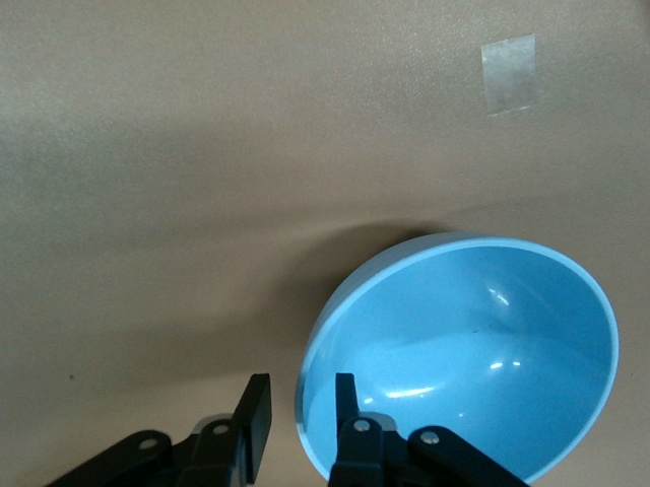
Estimate how far from the lens pixel (349, 309) is.
[1] 19cm
[2] 58cm
[3] 40cm
[4] 27cm
Answer: [1]
Which one's further back, pixel (314, 390) or pixel (297, 354)?
[1] pixel (314, 390)
[2] pixel (297, 354)
Answer: [2]
Work out how far pixel (41, 168) is from pixel (314, 390).
[1] 15cm
[2] 10cm
[3] 5cm
[4] 7cm
Answer: [1]
Estimate the distance between the camera and pixel (585, 79).
[1] 82cm
[2] 18cm
[3] 176cm
[4] 38cm
Answer: [2]
Is the gap between the camera and pixel (221, 75) smaller than 20cm?
[1] Yes
[2] No
Answer: [1]
Work out how far pixel (634, 291) is from the camera's viewpoint.
[1] 43cm
[2] 22cm
[3] 61cm
[4] 31cm
Answer: [2]
How far would I have to move to get from pixel (585, 79) to pixel (297, 354) in a straight line?
[1] 32cm
[2] 11cm
[3] 19cm
Answer: [3]
What's the range from the camera to pixel (41, 168)?
[1] 8cm
[2] 16cm
Answer: [2]
